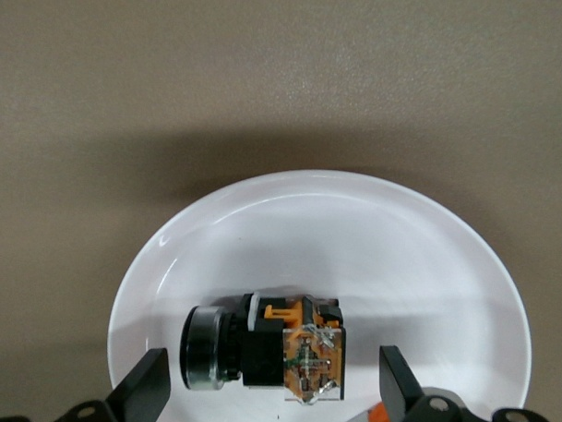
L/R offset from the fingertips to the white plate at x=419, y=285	0.066 m to the right
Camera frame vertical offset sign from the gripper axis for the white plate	Up
